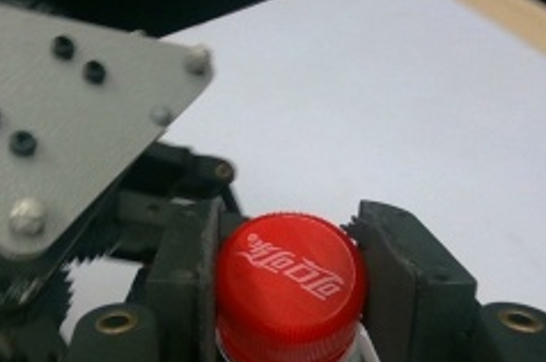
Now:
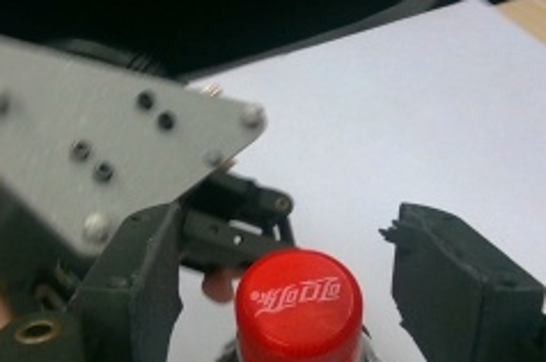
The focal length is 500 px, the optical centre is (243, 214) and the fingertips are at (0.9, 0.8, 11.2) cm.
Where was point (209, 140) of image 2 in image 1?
[153, 94]
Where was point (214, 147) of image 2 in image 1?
[160, 102]
